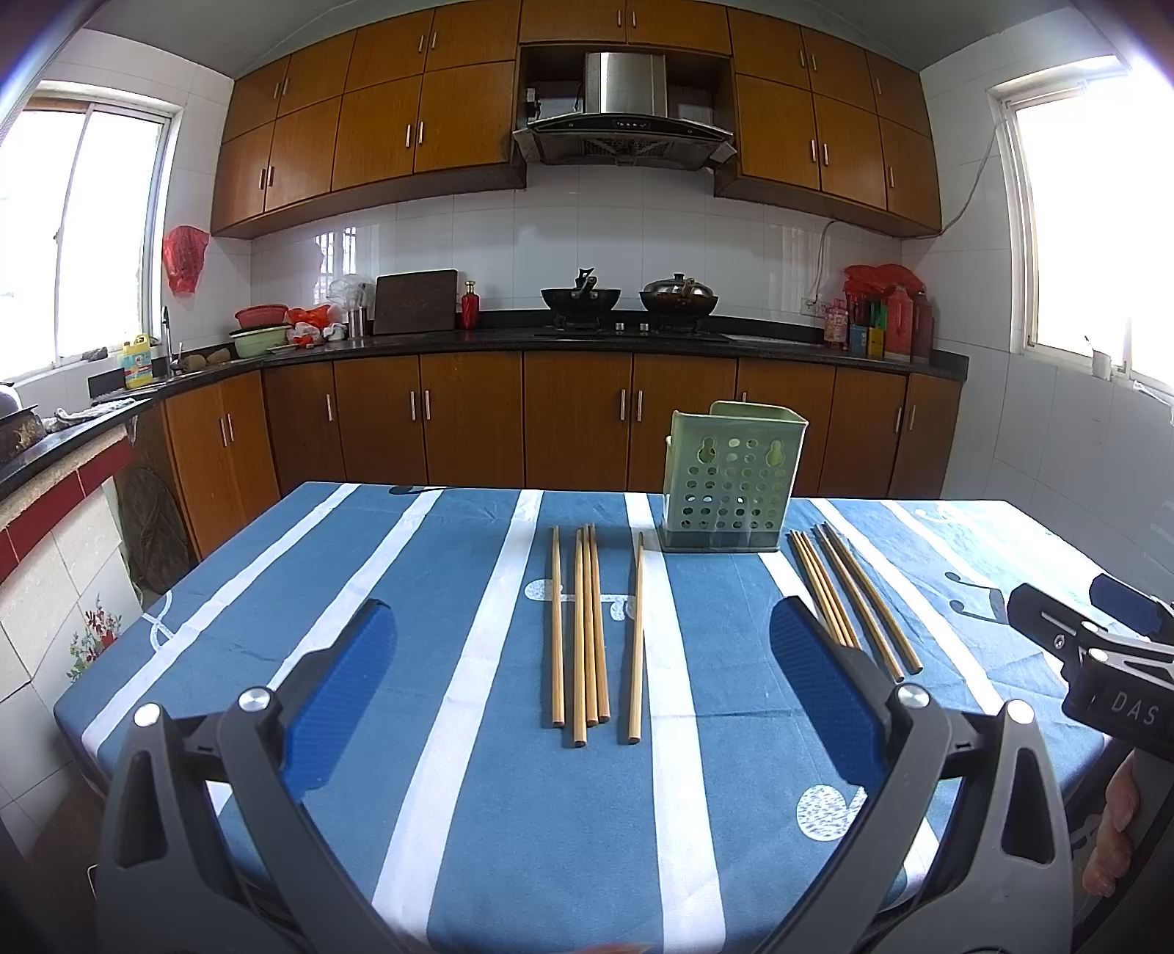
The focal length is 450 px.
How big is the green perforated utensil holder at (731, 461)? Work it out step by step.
True span ≈ 15.1 cm
Edge pixels: (726, 551), (739, 402)
Span in the image = sqrt((739 - 726)^2 + (551 - 402)^2) = 150 px
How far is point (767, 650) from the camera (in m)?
0.295
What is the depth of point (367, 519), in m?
0.476
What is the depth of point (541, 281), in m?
1.876
